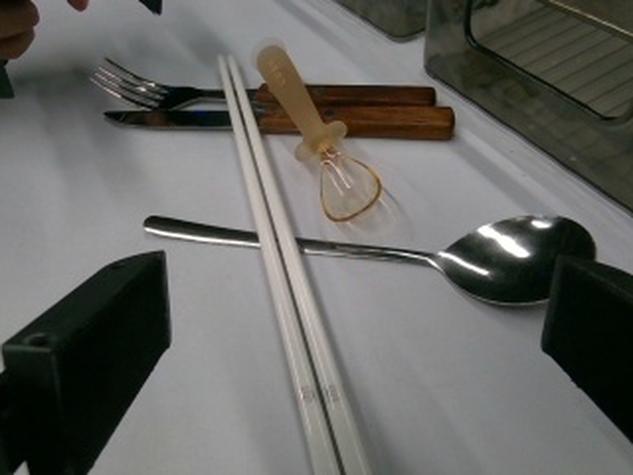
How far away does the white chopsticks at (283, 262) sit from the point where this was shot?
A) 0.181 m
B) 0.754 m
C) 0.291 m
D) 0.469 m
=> A
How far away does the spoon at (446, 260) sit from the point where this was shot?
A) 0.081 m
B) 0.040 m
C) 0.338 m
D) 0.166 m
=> D
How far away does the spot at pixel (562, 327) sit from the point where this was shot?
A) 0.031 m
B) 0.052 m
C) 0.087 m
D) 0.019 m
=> C
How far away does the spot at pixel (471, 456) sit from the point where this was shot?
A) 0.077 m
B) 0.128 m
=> B
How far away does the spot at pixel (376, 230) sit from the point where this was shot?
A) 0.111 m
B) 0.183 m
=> B
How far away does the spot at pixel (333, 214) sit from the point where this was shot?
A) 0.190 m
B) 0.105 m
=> A
